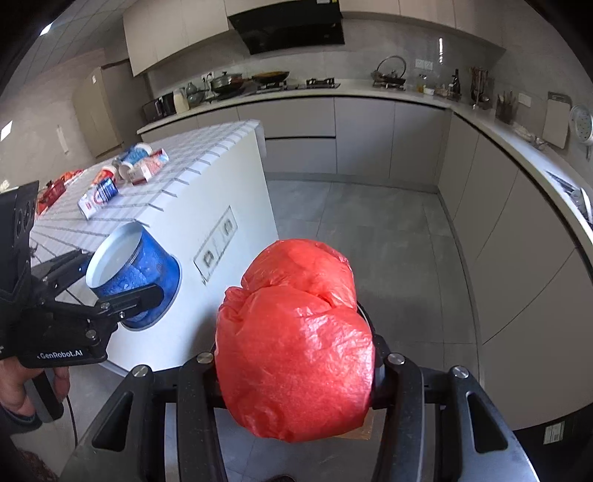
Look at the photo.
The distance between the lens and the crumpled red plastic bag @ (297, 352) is 70 millimetres.
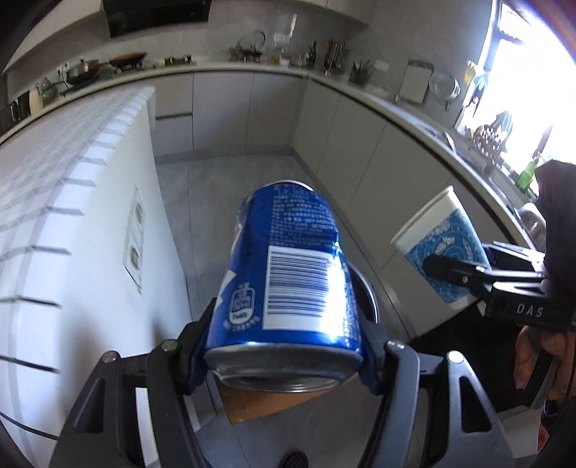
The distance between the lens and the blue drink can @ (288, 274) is 84 millimetres.
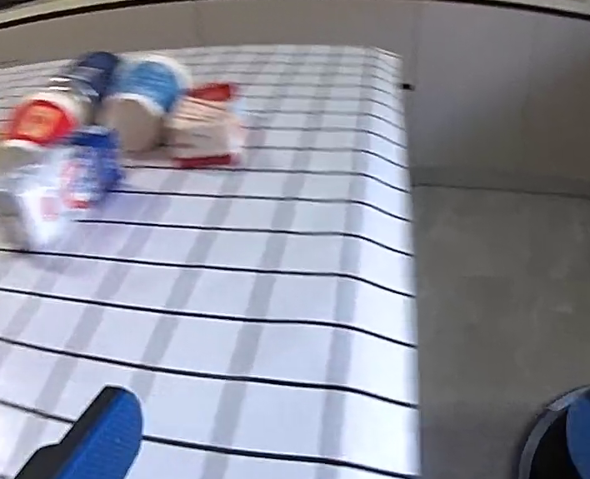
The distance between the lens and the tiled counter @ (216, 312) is 265 millimetres.
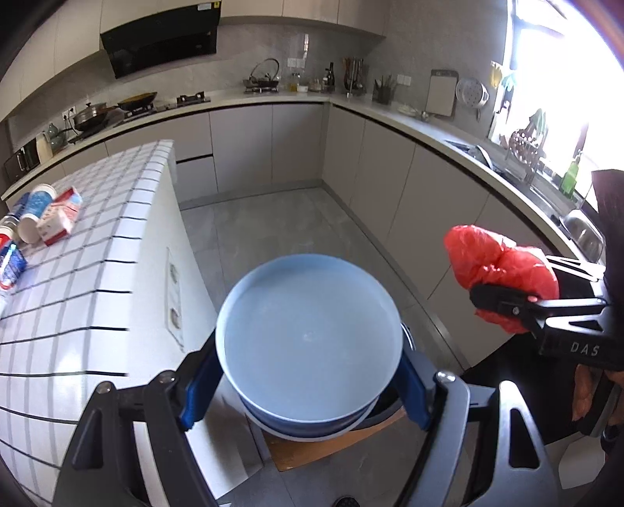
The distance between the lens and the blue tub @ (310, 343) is 81 millimetres.
